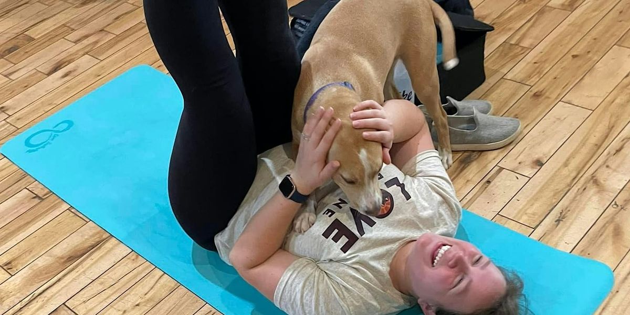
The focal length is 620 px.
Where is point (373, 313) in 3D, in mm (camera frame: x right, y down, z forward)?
(139, 375, 1480)

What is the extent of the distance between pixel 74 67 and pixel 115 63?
20 centimetres

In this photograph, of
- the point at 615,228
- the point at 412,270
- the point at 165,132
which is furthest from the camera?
the point at 165,132

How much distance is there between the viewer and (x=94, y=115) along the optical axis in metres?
2.52

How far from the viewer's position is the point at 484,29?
7.67 feet

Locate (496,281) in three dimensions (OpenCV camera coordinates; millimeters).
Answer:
(401, 274, 1361)

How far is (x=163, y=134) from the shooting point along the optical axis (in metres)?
2.36

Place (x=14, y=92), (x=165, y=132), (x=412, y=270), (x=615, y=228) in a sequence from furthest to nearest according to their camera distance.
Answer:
1. (x=14, y=92)
2. (x=165, y=132)
3. (x=615, y=228)
4. (x=412, y=270)

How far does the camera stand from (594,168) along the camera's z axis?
6.83 feet

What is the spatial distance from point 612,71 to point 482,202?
0.99 meters

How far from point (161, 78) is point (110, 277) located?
108cm

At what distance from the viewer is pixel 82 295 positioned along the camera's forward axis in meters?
1.83

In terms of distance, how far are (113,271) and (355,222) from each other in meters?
0.83

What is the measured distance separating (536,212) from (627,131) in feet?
1.89

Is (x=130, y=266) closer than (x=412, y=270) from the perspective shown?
No

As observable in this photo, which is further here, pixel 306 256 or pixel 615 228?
pixel 615 228

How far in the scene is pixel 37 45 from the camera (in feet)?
10.3

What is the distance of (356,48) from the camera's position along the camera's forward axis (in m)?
1.81

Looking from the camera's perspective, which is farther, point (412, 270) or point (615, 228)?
point (615, 228)

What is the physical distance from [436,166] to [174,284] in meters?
0.84

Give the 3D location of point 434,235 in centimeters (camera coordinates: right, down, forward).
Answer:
(28, 18, 143)

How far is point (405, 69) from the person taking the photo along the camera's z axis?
2227 millimetres

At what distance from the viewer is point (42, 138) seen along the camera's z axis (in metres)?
2.42
